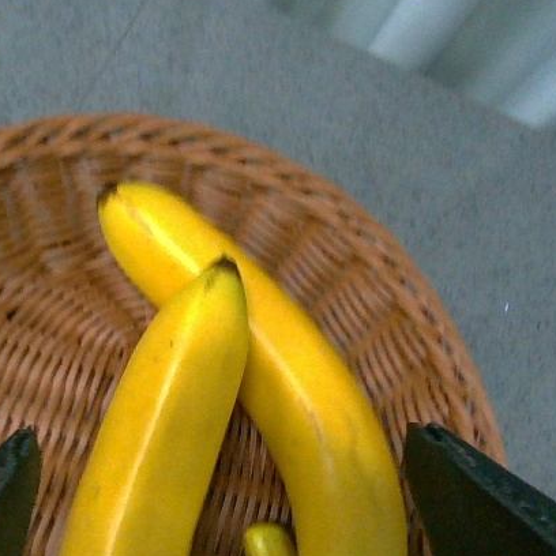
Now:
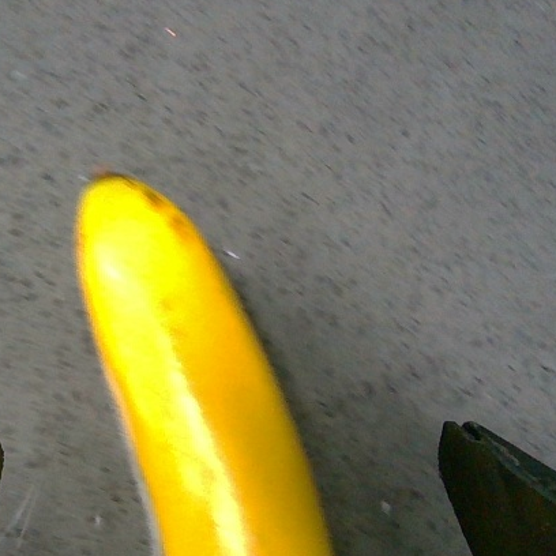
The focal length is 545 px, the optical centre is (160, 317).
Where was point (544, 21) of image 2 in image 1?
out of view
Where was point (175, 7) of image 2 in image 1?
out of view
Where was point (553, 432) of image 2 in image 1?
out of view
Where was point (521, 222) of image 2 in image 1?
out of view
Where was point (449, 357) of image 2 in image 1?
out of view
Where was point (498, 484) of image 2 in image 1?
on the gripper
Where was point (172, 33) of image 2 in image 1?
out of view
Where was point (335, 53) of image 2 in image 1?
out of view
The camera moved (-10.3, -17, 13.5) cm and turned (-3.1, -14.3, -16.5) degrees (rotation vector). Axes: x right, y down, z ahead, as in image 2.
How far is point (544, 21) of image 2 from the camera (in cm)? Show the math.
In image 1: out of view, so can't triangulate
Depth by eye ≈ 20.4 cm
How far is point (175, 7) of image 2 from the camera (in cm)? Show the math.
In image 1: out of view, so can't triangulate
Depth by eye ≈ 19.5 cm
